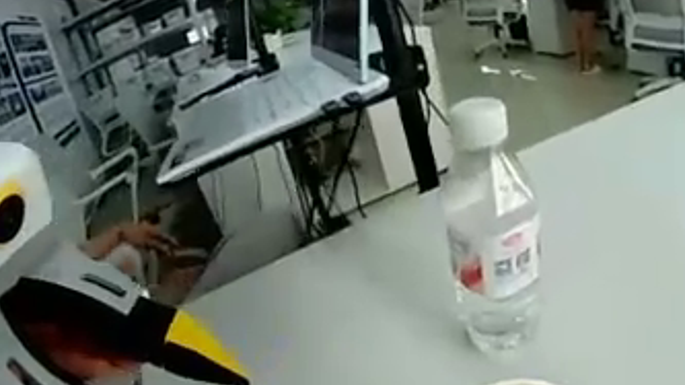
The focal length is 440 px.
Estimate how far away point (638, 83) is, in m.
2.706
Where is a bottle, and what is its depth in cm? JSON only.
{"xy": [492, 217], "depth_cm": 23.0}
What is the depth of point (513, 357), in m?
0.294
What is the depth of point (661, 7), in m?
1.898
